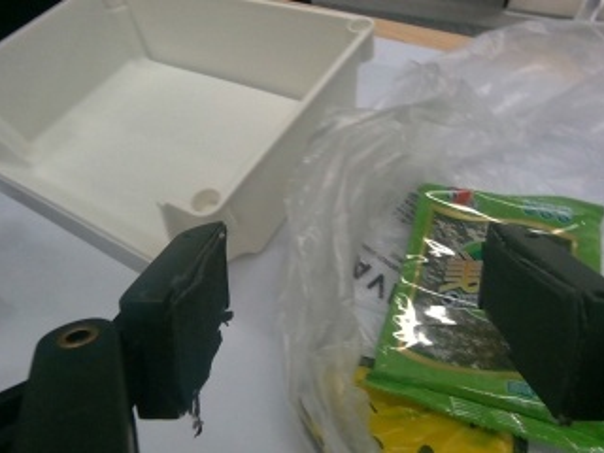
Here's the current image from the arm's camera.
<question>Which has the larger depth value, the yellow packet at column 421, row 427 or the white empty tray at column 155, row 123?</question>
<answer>the white empty tray</answer>
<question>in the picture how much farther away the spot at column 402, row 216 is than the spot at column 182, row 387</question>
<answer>8.0 inches</answer>
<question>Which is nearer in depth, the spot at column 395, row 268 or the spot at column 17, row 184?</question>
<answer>the spot at column 395, row 268</answer>
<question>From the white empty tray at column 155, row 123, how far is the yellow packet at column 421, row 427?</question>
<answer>13.0 inches</answer>
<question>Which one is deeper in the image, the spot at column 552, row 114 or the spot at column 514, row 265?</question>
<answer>the spot at column 552, row 114</answer>
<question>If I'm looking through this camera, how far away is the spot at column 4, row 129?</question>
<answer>14.5 inches</answer>
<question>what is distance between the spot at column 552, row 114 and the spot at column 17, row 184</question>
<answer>15.8 inches</answer>
